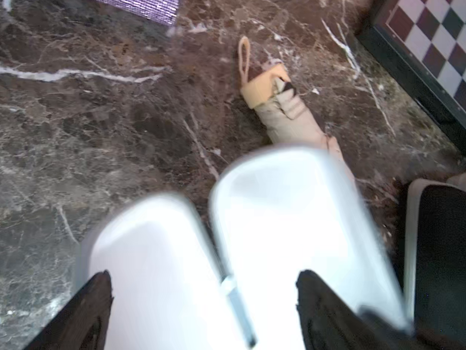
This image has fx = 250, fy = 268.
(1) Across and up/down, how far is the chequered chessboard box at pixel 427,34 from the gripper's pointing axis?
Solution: right: 28.6 centimetres; up: 5.6 centimetres
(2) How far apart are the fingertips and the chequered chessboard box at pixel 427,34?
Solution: 40.1 centimetres
